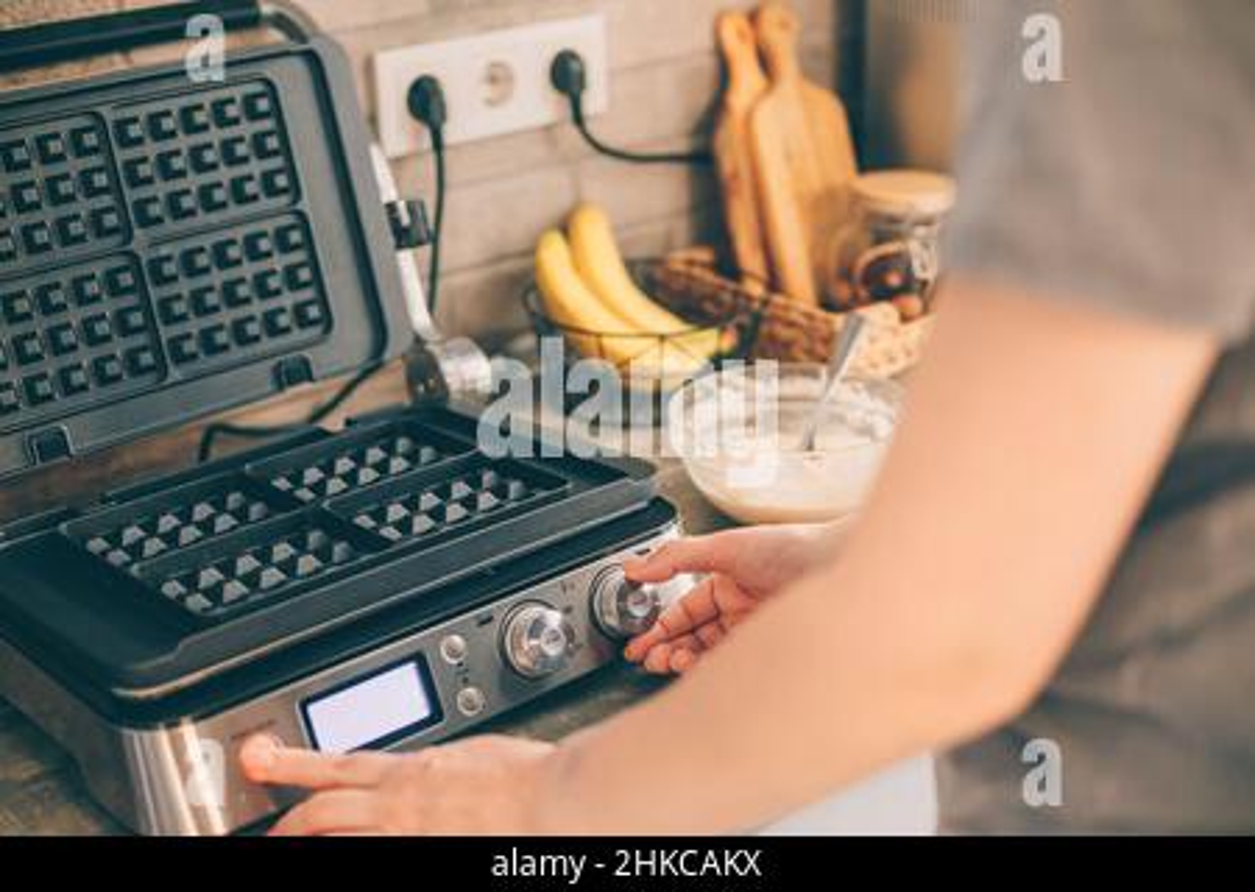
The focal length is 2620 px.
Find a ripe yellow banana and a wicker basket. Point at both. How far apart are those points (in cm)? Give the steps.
Ripe yellow banana: pixel (601, 319), depth ≈ 228.7 cm
Wicker basket: pixel (785, 319), depth ≈ 228.9 cm
Offset across the image ≈ 16.1 cm
Depth offset = 228.9 − 228.7 = 0.2 cm
Total distance = √(offset across the image² + depth offset²) = √(16.1² + 0.2²) = 16.1 cm
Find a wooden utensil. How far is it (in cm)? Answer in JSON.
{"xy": [740, 143], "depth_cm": 240.4}
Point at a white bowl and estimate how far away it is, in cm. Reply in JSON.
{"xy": [768, 436], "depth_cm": 214.7}
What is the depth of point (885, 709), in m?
1.430
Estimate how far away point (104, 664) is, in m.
1.714
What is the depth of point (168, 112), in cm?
200.2
